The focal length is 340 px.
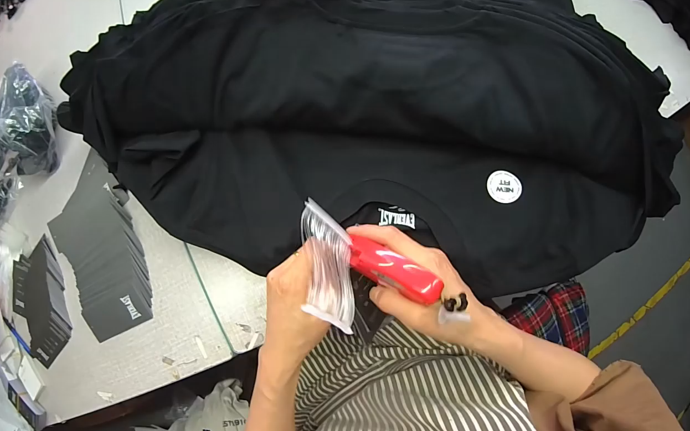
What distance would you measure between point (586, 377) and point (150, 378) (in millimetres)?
554

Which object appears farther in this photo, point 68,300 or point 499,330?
point 68,300

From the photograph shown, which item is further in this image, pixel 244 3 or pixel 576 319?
pixel 576 319

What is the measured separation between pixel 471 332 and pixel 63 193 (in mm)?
650

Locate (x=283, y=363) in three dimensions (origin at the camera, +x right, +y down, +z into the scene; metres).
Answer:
(-0.057, 0.136, 0.291)

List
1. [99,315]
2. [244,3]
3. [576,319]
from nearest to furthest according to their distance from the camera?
[244,3], [99,315], [576,319]

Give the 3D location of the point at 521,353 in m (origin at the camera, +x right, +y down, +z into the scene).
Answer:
(0.169, 0.127, 0.272)

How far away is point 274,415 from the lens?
298mm

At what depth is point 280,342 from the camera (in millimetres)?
290

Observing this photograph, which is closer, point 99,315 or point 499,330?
point 499,330

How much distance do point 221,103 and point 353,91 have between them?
14.5cm

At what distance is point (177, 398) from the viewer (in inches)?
43.70

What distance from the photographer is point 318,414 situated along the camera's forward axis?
47.1 centimetres

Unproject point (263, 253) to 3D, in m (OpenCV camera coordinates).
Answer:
(-0.087, 0.040, 0.358)

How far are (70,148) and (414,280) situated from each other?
1.958 ft

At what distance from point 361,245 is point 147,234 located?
0.302 m

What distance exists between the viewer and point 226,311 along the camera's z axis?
38.4 cm

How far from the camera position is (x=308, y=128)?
36.3 centimetres

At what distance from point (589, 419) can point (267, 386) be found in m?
0.326

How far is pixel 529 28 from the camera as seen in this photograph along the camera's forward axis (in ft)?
0.938

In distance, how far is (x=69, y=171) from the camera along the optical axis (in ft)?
1.481

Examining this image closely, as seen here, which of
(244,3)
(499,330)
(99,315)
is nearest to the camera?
(499,330)

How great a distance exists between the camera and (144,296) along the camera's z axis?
1.275ft
